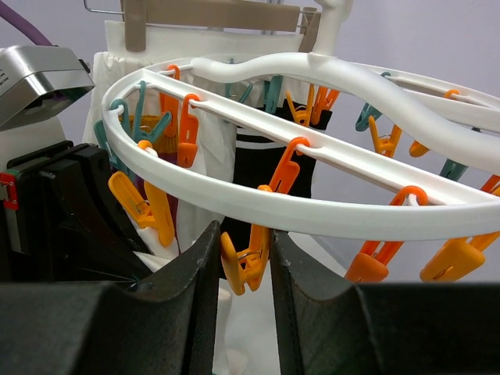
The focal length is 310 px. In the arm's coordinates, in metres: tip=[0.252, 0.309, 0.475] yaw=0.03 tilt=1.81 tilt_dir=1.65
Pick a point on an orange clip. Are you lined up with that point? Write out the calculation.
Orange clip: at (369, 266)
Spot straight below the gripper: (244, 231)
Offset right in the picture ≈ 0.060 m
Offset up in the picture ≈ -0.015 m
Picture right, in the arm's axes = (cos(yaw), sin(yaw)) = (cos(0.03), sin(0.03)) = (1.000, 0.030)
Picture up, in the arm's axes = (-sin(yaw), cos(yaw)) = (-0.030, 1.000)
Move = offset right × picture right + offset up × picture up = 0.060 × (1.000, 0.030) + (-0.015) × (-0.030, 1.000) = (0.060, -0.013) m
New position = tip + move = (0.252, 0.309) + (0.060, -0.013) = (0.312, 0.296) m
Distance to move = √(0.060² + (-0.013)²) = 0.061 m
Lined up (within 0.02 m)? 0.061 ≥ 0.02, so no
